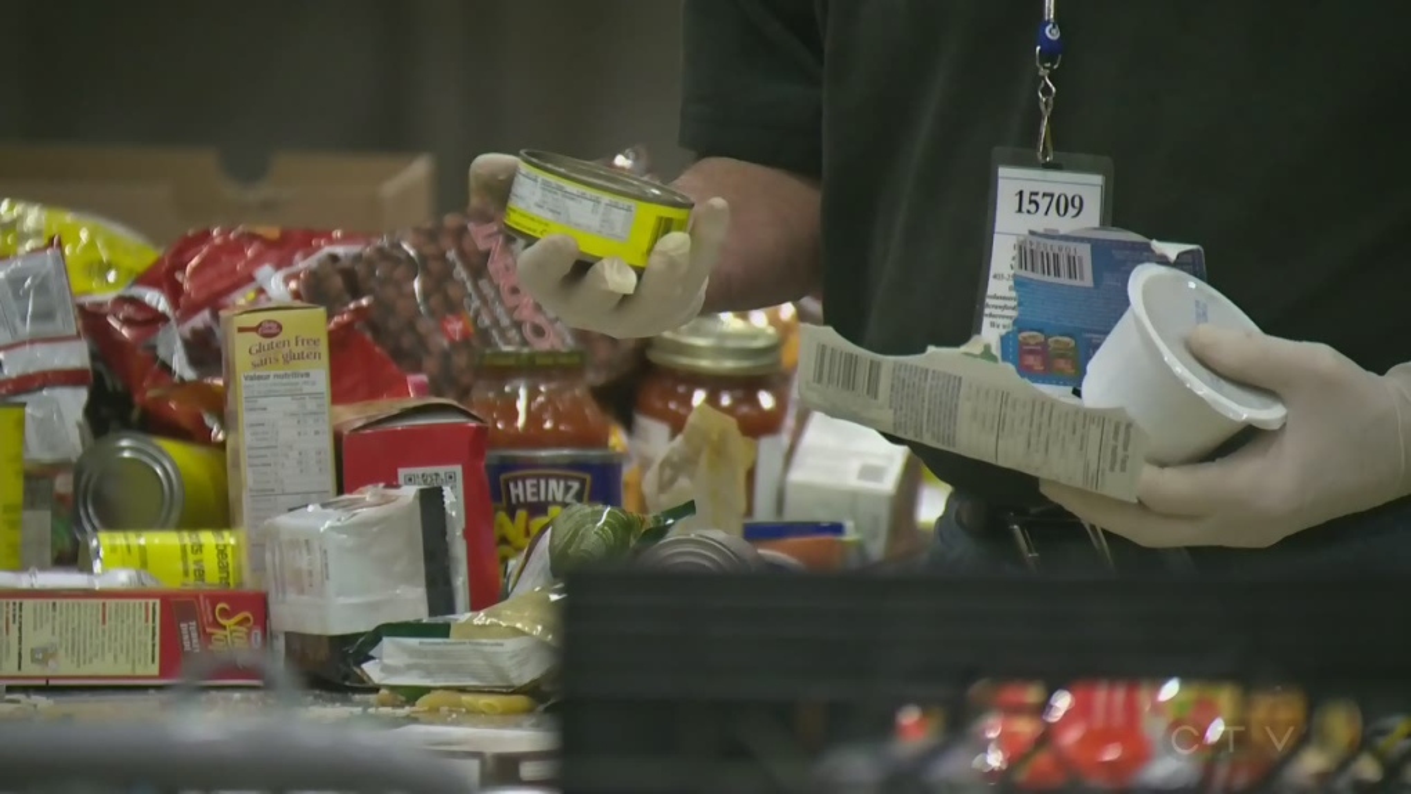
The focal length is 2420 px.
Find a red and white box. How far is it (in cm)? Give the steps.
Pixel: (426, 465)
Opposite edges: (370, 404), (502, 584)
Apparent span = √((502 − 370)² + (584 − 404)²) = 223 px
Actual span ≈ 12.6 cm
Depth = focal length × actual span ÷ apparent span = 2420 × 12.6 ÷ 223 = 136.7 cm
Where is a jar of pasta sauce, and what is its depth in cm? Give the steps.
Pixel: (544, 440)
Opposite edges: (533, 353), (549, 519)
Apparent span = √((549 − 533)² + (519 − 353)²) = 167 px
Actual span ≈ 10.4 cm
Depth = focal length × actual span ÷ apparent span = 2420 × 10.4 ÷ 167 = 150.7 cm
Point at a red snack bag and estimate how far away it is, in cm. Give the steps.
Pixel: (190, 314)
Opposite edges: (122, 382), (305, 230)
Apparent span = √((305 − 122)² + (382 − 230)²) = 238 px
Actual span ≈ 15.2 cm
Depth = focal length × actual span ÷ apparent span = 2420 × 15.2 ÷ 238 = 154.6 cm
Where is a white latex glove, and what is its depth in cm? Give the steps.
Pixel: (612, 278)
Opposite edges: (473, 208), (704, 298)
Apparent span = √((704 − 473)² + (298 − 208)²) = 248 px
Actual span ≈ 13.7 cm
Depth = focal length × actual span ÷ apparent span = 2420 × 13.7 ÷ 248 = 133.7 cm
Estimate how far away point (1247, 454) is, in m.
1.228
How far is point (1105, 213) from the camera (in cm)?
134.8
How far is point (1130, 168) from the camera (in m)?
1.343
